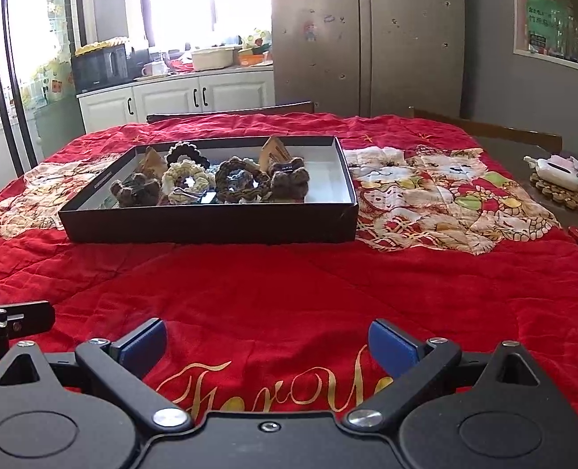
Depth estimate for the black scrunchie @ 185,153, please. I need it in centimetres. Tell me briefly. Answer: In this image, the depth of the black scrunchie @ 185,153 is roughly 44.6cm.
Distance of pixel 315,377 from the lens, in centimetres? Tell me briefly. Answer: In this image, the depth of pixel 315,377 is roughly 18.9cm.
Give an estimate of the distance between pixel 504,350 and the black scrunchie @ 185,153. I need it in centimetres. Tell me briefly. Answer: A straight line from pixel 504,350 to the black scrunchie @ 185,153 would be 44.9cm long.
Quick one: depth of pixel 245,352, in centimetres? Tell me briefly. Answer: Pixel 245,352 has a depth from the camera of 20.5cm.
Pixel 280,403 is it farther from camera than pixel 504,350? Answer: Yep.
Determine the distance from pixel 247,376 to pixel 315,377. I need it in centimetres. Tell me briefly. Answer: Going straight from pixel 247,376 to pixel 315,377 covers 4.1cm.
